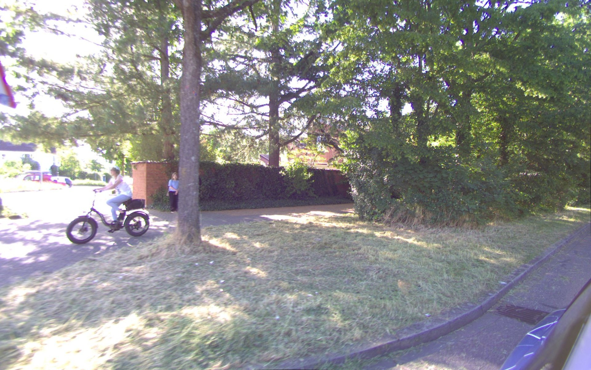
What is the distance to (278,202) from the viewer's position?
50.8 ft

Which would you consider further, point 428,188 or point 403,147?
point 428,188

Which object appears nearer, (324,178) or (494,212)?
(494,212)

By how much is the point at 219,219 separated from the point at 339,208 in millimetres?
6692

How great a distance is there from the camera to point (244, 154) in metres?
21.8

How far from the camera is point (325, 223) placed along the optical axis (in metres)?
9.26

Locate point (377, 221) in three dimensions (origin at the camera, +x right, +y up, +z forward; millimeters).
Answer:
(2640, -1184, 9413)

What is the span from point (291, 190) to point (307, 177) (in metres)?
1.23

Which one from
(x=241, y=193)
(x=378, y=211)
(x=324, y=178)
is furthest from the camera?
(x=324, y=178)

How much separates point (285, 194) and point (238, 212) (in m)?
5.96

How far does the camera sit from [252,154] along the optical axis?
23780mm

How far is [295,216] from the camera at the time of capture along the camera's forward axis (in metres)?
11.5

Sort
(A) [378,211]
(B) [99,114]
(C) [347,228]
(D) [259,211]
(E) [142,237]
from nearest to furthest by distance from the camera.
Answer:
(E) [142,237], (C) [347,228], (A) [378,211], (B) [99,114], (D) [259,211]

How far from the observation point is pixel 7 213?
10.2 meters

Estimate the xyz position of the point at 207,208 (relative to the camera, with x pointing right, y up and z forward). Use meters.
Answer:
(-3.52, -1.08, 12.84)

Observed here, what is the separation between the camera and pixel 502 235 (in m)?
7.94

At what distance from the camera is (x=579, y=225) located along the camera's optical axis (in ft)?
34.0

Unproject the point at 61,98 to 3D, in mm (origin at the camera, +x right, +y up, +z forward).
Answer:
(-6882, 2380, 9146)

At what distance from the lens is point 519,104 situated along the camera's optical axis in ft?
41.9

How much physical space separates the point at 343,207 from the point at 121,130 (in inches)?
412

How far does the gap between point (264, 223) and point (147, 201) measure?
3.25 meters

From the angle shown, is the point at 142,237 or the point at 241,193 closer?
the point at 142,237

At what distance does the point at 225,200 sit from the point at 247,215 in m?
3.50
